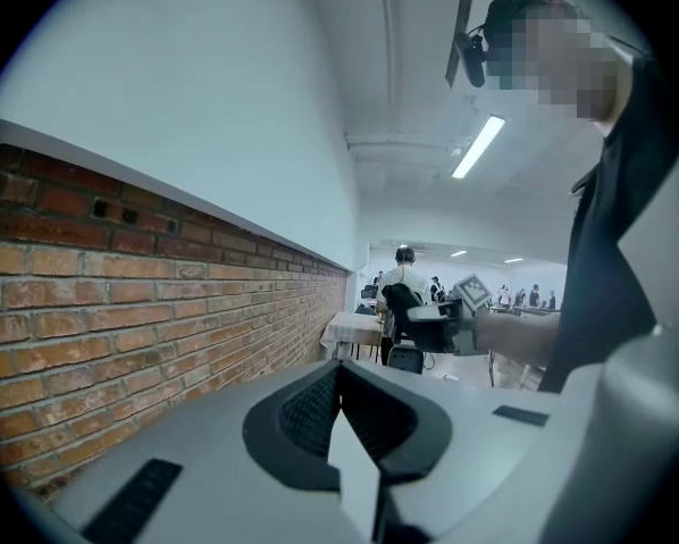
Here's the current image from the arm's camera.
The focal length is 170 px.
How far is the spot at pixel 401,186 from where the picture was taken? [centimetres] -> 314.5 cm.
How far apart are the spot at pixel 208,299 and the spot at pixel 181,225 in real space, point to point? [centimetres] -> 25.2 cm.
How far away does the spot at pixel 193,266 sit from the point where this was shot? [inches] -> 16.8 in.
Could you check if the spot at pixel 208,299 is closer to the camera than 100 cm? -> Yes.
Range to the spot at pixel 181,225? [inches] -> 14.6 in.
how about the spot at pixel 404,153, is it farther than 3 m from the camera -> No.
